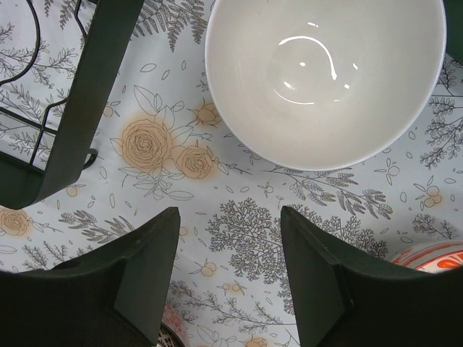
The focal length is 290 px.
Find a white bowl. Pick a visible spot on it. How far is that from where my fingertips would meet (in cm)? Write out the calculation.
Where the fingertips would meet: at (229, 213), depth ≈ 14.9 cm
White bowl: at (319, 82), depth ≈ 20.4 cm
Ahead = object depth − fingertip depth = 20.4 − 14.9 = 5.5 cm
Right of the fingertips ≈ 6.4 cm
Down from the fingertips ≈ -8.7 cm
Straight-line distance = √(ahead² + right² + down²) = √(5.5² + 6.4² + (-8.7)²) = 12.1 cm
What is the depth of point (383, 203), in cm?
22.7
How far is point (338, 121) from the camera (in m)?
0.192
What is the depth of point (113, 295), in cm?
6.9
